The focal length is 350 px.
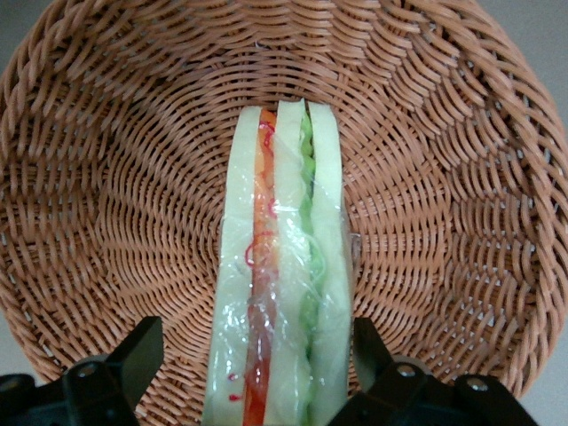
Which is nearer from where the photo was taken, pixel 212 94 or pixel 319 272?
pixel 319 272

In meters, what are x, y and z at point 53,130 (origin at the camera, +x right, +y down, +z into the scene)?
(-0.123, -0.046, 0.181)

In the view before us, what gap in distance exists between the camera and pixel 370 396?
0.093m

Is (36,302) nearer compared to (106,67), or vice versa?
(106,67)

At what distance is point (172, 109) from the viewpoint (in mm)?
196

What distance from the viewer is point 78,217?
0.214m

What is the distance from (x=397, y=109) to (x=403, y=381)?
5.35 inches

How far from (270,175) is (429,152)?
0.314 ft

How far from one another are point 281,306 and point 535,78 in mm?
132

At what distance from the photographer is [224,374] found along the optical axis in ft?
0.360

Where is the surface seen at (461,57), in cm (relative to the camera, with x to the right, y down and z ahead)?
(7.2, -6.6, 14.1)

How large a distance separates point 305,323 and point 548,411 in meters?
0.221

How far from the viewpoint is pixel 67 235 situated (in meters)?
0.211

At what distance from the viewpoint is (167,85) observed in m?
0.194

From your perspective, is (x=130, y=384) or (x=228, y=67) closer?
(x=130, y=384)

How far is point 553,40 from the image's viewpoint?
0.598ft

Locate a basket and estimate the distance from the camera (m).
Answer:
[107, 204], 0.216 m

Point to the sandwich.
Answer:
(282, 267)

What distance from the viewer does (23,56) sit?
15.7 cm
